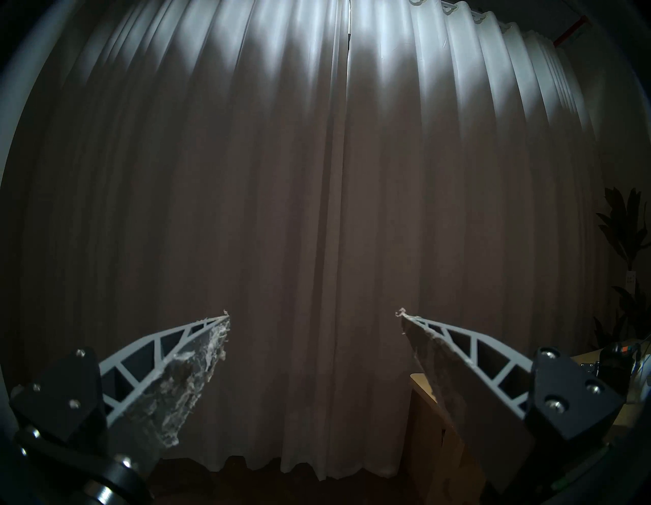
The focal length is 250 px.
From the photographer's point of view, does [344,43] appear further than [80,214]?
Yes

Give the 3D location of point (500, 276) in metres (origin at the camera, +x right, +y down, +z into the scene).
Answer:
(0.903, 0.126, 1.148)

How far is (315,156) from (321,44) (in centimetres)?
64.3

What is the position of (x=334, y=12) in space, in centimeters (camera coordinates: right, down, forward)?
(8.3, -133.0, 116.7)

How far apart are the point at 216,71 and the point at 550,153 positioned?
1915 millimetres

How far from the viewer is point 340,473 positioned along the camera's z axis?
101.1 cm

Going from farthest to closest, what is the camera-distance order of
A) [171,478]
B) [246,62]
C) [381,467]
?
[246,62] → [381,467] → [171,478]

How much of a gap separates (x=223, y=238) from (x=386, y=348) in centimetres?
88.0

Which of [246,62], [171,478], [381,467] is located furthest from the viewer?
[246,62]

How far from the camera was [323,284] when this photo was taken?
1.081 meters

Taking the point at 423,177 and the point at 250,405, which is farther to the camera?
the point at 423,177

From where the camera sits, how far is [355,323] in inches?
42.74

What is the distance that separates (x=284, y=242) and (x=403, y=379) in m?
0.831

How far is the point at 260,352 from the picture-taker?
106.2 cm

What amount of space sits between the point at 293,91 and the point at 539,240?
1.495m

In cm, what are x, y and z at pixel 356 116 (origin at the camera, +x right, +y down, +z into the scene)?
(17.8, -65.0, 115.8)

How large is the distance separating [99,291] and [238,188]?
2.711 ft

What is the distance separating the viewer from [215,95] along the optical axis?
3.680 ft

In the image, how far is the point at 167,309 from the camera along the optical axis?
1027 mm

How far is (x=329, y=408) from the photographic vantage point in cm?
104.3

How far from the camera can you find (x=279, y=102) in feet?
3.747

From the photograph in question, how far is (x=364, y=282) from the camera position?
3.649ft

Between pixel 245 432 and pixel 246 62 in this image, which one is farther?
pixel 246 62
